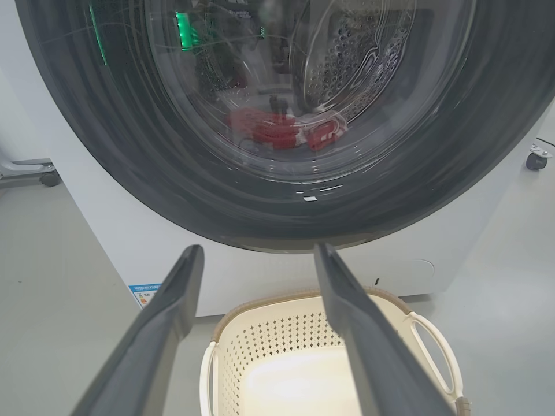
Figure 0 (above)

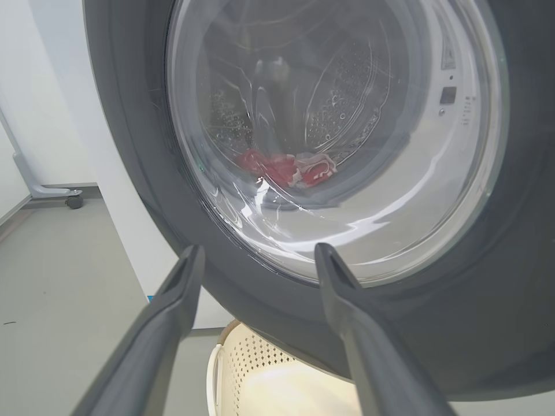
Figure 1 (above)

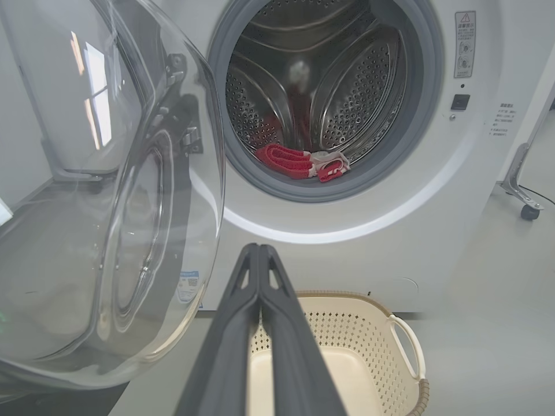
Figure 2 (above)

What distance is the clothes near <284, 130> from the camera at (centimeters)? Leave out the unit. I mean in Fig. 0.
34.1
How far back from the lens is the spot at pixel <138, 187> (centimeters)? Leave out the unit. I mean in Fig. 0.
27.4
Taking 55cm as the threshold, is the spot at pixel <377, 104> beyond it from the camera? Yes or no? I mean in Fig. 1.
No
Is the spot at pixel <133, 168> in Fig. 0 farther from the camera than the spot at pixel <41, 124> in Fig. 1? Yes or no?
No
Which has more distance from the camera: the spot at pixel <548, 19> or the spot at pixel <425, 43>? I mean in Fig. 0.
spot at pixel <425, 43>
